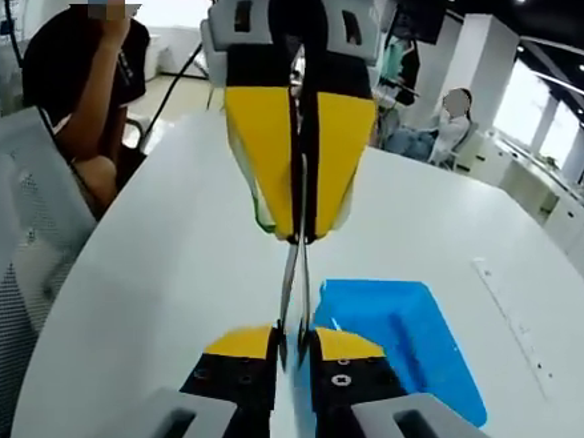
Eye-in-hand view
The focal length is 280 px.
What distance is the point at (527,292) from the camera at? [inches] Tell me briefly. Measured from the camera, the point at (527,292) is 15.4 inches away.
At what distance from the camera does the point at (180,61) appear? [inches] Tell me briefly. From the lens, the point at (180,61) is about 142.8 inches away.
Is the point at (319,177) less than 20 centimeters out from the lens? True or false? true
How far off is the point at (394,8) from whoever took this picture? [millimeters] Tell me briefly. Along the camera's viewing axis, the point at (394,8) is 1455 millimeters out.
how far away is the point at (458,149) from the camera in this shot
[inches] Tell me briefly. Along the camera's viewing axis, the point at (458,149) is 83.9 inches out.
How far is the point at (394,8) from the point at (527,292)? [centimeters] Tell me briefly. Straight-line distance, the point at (394,8) to the point at (527,292): 193.7 centimeters.
